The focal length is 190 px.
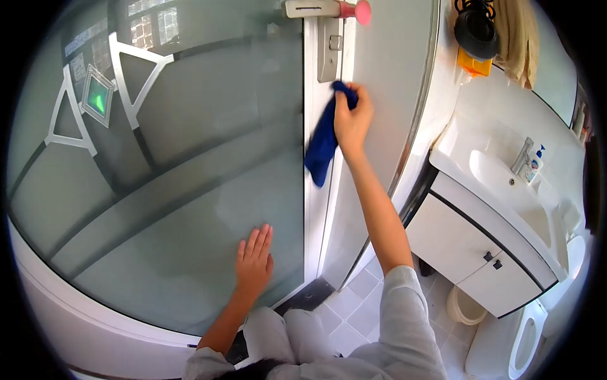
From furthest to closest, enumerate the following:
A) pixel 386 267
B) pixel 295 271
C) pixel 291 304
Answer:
1. pixel 291 304
2. pixel 295 271
3. pixel 386 267

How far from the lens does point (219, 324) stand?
30.0 centimetres

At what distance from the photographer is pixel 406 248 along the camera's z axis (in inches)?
10.99

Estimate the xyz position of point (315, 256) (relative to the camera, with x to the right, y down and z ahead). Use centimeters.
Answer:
(4.9, 26.1, 68.5)

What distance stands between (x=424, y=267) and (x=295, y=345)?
79.4 cm

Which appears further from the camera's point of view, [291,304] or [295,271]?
[291,304]

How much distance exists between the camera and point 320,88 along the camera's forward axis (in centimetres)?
27.0

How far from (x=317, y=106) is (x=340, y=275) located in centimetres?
81.8

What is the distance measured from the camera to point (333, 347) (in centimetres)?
51.6

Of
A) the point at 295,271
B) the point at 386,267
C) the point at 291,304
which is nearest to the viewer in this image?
the point at 386,267

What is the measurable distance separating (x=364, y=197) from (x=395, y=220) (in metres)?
0.066

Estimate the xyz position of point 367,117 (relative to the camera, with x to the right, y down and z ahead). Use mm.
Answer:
(99, -104, 269)

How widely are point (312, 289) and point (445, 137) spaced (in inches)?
34.08

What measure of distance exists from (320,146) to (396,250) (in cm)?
20.7

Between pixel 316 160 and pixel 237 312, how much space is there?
33.9 cm

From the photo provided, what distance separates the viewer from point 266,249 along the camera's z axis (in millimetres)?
386

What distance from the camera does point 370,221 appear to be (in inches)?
11.91

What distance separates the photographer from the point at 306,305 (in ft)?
2.696

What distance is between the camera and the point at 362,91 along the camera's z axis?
10.64 inches

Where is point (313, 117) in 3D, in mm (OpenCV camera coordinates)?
(19, -110, 297)

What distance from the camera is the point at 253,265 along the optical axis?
0.366 m

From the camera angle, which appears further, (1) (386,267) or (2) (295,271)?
(2) (295,271)
